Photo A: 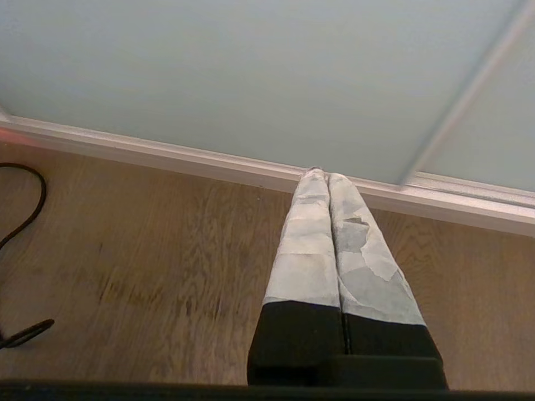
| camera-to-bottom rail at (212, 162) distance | 733 mm |
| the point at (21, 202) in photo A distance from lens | 753 mm |
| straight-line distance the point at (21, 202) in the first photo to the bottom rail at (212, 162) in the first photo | 395 mm |
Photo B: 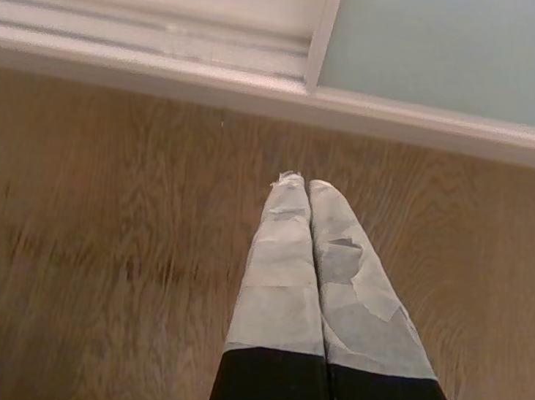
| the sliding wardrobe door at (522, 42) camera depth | 501 mm |
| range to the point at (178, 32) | 675 mm |
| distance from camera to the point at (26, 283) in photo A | 685 mm |
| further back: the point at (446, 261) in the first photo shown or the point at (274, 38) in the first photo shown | the point at (446, 261) in the first photo shown |
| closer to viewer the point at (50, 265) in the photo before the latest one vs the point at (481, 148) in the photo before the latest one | the point at (481, 148) in the photo before the latest one |
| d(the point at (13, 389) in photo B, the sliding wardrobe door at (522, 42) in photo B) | 725 mm |
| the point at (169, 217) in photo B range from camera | 665 mm |
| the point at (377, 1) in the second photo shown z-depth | 480 mm |
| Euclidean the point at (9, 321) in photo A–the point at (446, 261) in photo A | 821 mm |
